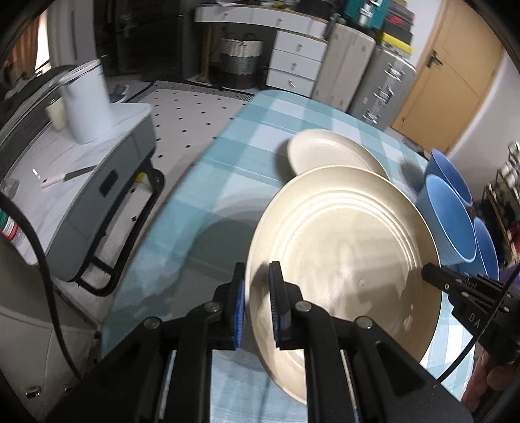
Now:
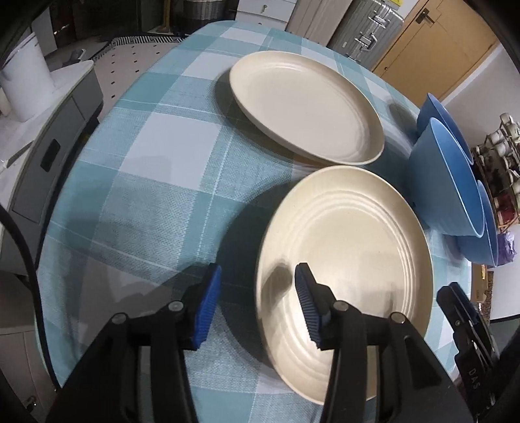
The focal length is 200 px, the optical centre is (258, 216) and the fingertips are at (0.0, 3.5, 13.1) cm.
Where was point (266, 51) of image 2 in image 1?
[310, 130]
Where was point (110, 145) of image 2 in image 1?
[203, 192]
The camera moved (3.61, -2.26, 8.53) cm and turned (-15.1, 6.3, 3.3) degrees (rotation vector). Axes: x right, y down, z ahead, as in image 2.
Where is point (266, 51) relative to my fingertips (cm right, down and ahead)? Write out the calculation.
In image 1: (310, 130)
Lens distortion: too large to triangulate
Estimated depth: about 19.7 cm
Right of the camera: about 1.1 cm
Down from the camera: about -21.6 cm
From the fingertips = (right, down, depth) - fingertips = (1.1, -21.6, 19.7) - (0.0, 3.5, 13.1) = (1.1, -25.1, 6.6) cm
Between the fingers? no
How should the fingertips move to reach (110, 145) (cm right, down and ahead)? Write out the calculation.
In image 1: (203, 192)
Lens distortion: too large to triangulate
Estimated depth: about 14.1 cm
Right of the camera: about -13.8 cm
Down from the camera: about -6.6 cm
From the fingertips = (right, down, depth) - fingertips = (-13.8, -6.6, 14.1) - (0.0, 3.5, 13.1) = (-13.8, -10.1, 1.0) cm
Between the fingers? no
